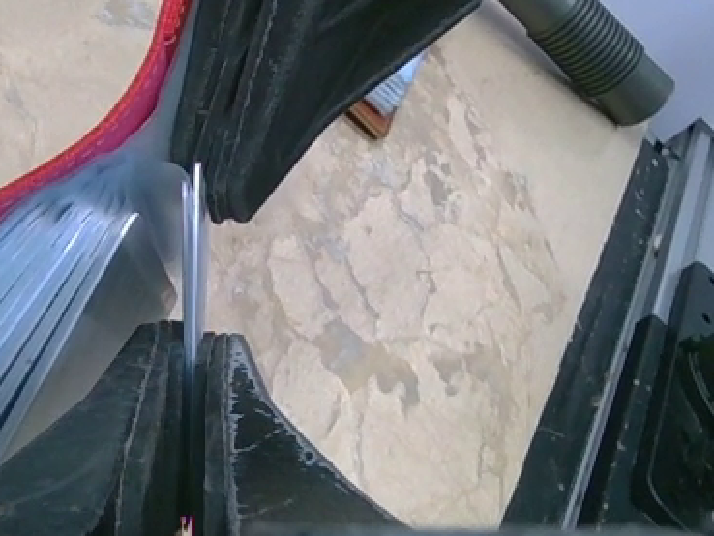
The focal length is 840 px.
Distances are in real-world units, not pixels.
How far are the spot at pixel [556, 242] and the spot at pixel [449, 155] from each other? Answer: Looks like 7.5cm.
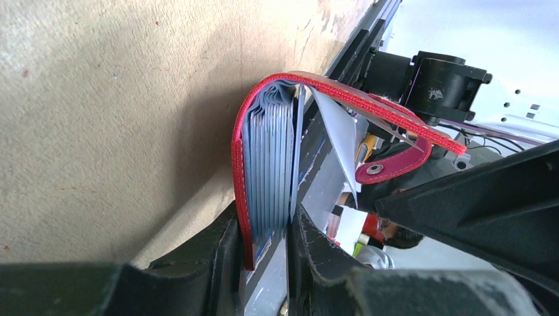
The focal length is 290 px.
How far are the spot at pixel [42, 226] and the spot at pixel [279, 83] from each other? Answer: Looks like 8.7cm.
